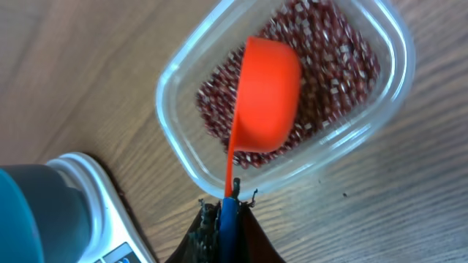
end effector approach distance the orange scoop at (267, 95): 6 centimetres.
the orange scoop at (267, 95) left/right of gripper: Right.
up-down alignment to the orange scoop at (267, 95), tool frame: Up: 3 centimetres.
